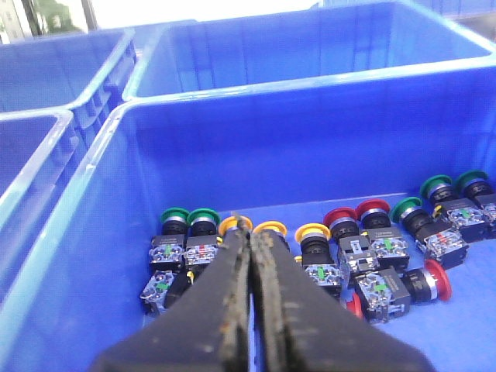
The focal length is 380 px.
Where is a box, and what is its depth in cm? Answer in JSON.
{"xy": [384, 39], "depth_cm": 68.5}
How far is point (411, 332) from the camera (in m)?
0.333
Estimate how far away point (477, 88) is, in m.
0.408
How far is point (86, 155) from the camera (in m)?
0.319
